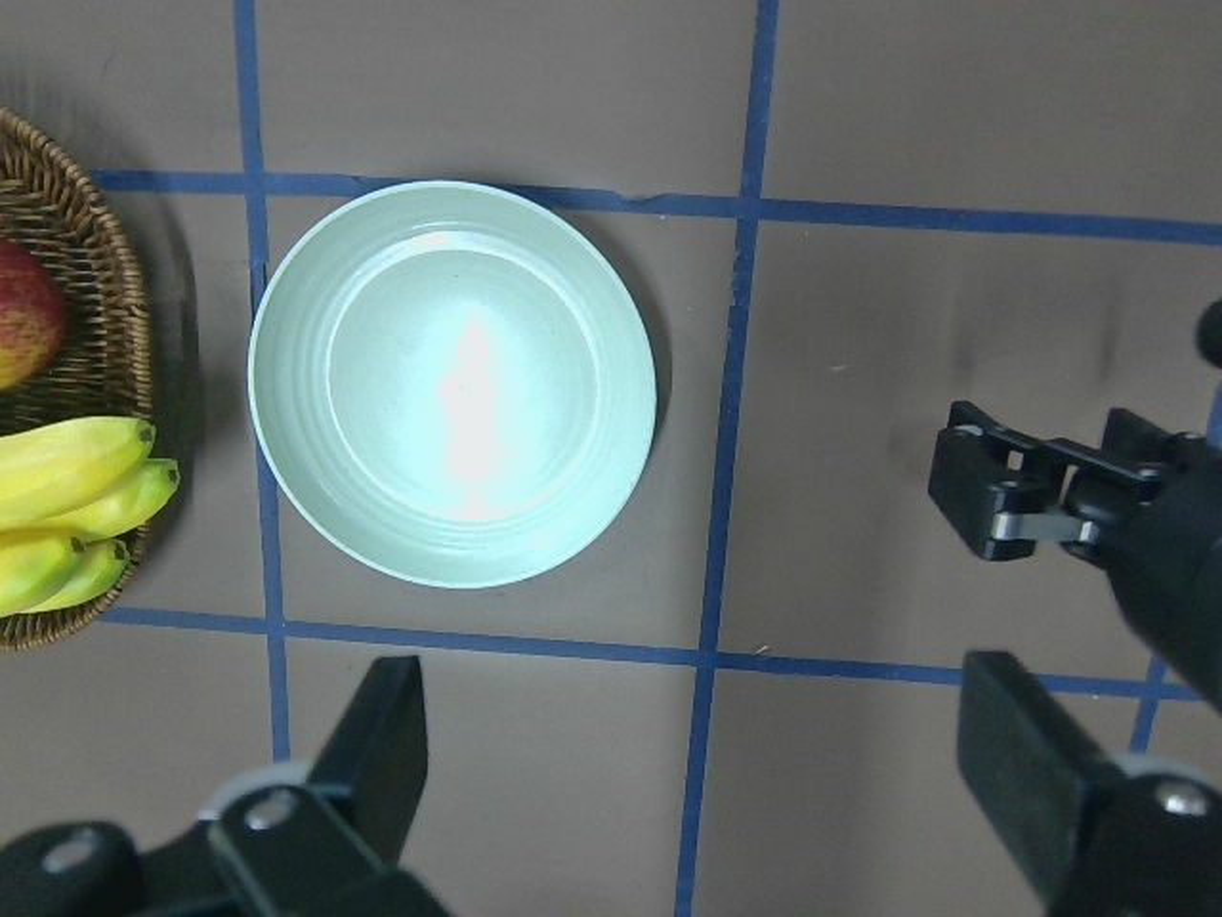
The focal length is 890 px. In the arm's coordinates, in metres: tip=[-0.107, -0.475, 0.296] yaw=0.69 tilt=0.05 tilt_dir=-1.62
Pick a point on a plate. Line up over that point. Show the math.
Plate: pixel (451, 377)
Going straight down, the gripper lands at: (682, 390)
Offset right in the image ≈ -0.115 m
Offset up in the image ≈ 0.009 m
Image right, in the arm's axes = (cos(yaw), sin(yaw)) = (cos(0.69), sin(0.69)) = (0.771, 0.637)
Image up, in the arm's axes = (-sin(yaw), cos(yaw)) = (-0.637, 0.771)
Move = offset right × image right + offset up × image up = -0.115 × (0.771, 0.637) + 0.009 × (-0.637, 0.771) = (-0.094, -0.066) m
Target = tip + move = (-0.107, -0.475) + (-0.094, -0.066) = (-0.201, -0.541) m
Distance to move = √((-0.094)² + (-0.066)²) = 0.115 m
Lined up to begin with (within 0.02 m)? 0.115 ≥ 0.02, so no
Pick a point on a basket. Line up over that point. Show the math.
Basket: pixel (52, 211)
Going straight down, the gripper lands at: (682, 390)
Offset right in the image ≈ -0.302 m
Offset up in the image ≈ 0.094 m
Image right, in the arm's axes = (cos(yaw), sin(yaw)) = (cos(0.69), sin(0.69)) = (0.771, 0.637)
Image up, in the arm's axes = (-sin(yaw), cos(yaw)) = (-0.637, 0.771)
Move = offset right × image right + offset up × image up = -0.302 × (0.771, 0.637) + 0.094 × (-0.637, 0.771) = (-0.293, -0.120) m
Target = tip + move = (-0.107, -0.475) + (-0.293, -0.120) = (-0.400, -0.595) m
Distance to move = √((-0.293)² + (-0.120)²) = 0.317 m
Lined up to begin with (within 0.02 m)? 0.317 ≥ 0.02, so no
